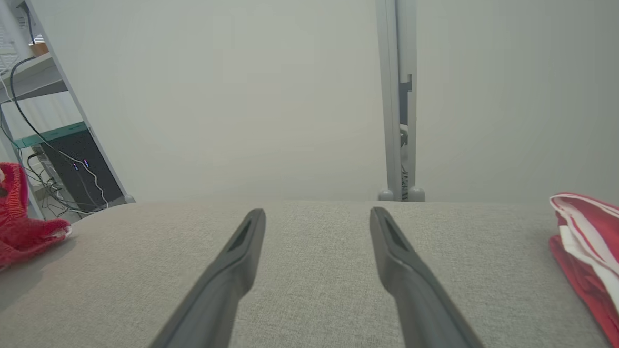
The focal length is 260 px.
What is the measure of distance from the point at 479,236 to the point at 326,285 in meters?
0.163

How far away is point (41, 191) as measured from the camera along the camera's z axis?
136.6 cm

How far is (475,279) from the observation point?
199 mm

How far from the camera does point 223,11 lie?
23.58 inches

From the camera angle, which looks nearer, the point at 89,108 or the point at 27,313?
the point at 27,313

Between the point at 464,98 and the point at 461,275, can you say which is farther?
the point at 464,98

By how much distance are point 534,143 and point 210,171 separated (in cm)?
81.0

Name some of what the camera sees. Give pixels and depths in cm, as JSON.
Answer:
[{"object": "upright grey metal post", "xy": [390, 88], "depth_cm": 55.8}]

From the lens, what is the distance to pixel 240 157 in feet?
2.435

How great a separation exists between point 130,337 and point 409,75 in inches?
23.39

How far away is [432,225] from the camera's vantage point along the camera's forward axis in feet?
0.933

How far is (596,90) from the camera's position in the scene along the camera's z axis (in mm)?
438

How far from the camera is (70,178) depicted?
1.306m

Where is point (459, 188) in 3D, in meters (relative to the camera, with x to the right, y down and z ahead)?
(0.350, 0.034, 0.594)

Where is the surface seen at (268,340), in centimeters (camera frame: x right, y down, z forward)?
(-3.0, 12.1, 18.0)

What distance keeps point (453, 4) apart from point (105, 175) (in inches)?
66.25

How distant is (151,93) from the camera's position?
2.455 feet
